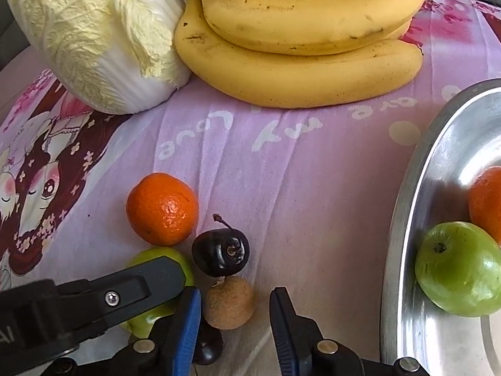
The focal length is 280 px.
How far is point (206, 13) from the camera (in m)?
0.131
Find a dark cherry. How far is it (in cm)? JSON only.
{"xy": [220, 252], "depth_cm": 12.5}
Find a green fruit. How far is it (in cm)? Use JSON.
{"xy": [463, 270], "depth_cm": 7.1}
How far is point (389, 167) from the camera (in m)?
0.123
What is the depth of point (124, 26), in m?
0.107
